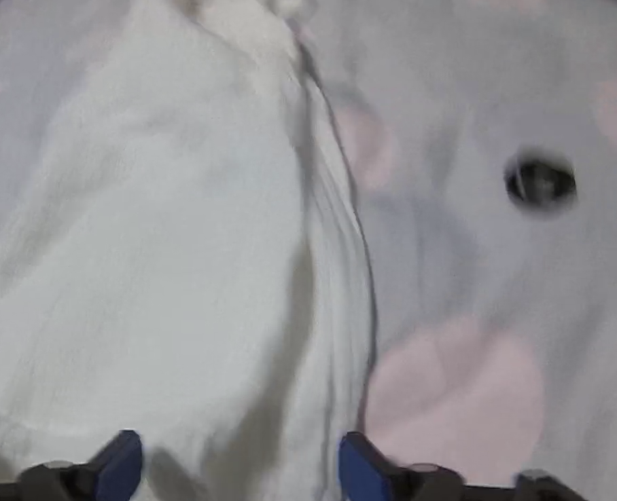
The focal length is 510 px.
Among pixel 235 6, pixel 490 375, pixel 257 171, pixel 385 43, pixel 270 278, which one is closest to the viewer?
pixel 490 375

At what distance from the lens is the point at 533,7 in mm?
279

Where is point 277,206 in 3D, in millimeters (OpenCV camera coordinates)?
(-13, -19, 222)

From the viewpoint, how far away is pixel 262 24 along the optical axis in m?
0.369

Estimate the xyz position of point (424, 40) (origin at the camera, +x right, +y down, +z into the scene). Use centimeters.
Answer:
(7.3, -13.0, 29.1)

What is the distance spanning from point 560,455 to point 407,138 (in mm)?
163

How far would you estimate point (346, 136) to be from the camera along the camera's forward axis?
0.263 meters

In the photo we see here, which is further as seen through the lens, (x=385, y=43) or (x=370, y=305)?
(x=385, y=43)

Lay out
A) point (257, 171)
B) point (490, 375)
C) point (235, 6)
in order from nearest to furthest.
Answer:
1. point (490, 375)
2. point (257, 171)
3. point (235, 6)

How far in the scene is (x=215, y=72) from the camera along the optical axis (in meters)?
0.287

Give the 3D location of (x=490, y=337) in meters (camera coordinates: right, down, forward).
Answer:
(0.068, 0.030, 0.178)

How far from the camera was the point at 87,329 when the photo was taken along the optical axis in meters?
0.223

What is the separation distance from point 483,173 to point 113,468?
0.191 m

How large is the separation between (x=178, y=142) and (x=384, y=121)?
0.113 meters

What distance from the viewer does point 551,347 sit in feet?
0.550

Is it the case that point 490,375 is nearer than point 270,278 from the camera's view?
Yes

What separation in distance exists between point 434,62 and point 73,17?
55.4cm

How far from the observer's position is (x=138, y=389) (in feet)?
0.634

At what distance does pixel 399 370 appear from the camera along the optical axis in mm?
183

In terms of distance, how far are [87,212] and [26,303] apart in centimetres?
6.4

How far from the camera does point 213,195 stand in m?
0.242

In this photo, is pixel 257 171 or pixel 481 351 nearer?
pixel 481 351

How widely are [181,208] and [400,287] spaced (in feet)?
0.375
